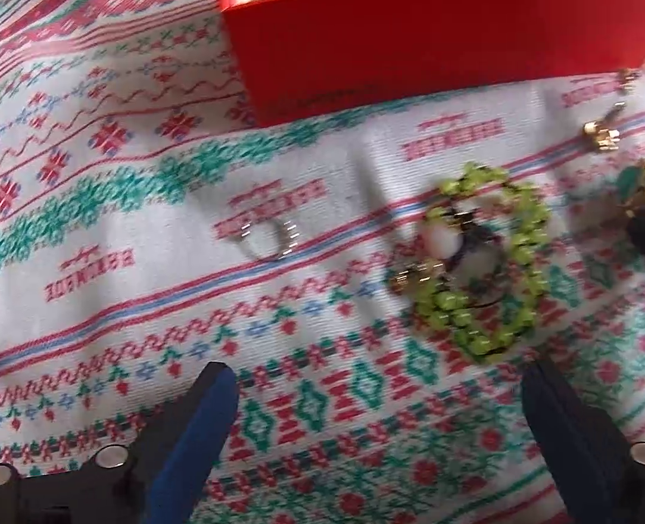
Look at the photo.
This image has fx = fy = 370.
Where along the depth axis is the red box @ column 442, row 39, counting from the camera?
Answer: about 5.5 in
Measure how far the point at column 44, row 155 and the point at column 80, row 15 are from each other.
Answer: about 3.8 in
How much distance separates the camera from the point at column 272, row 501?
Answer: about 4.8 in
